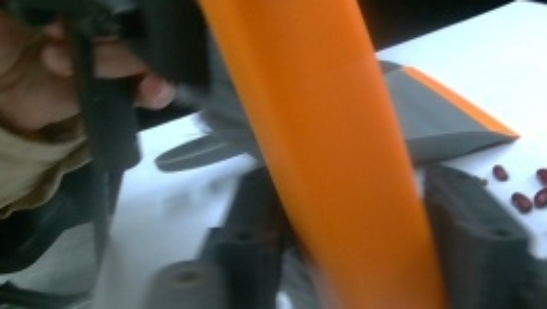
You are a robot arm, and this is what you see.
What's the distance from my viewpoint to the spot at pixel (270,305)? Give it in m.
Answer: About 0.075 meters.
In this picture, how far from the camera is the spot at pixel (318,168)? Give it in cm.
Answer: About 7.8 centimeters.
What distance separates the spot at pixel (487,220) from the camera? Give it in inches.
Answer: About 2.9 inches.
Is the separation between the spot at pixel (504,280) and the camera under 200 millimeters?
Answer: Yep.
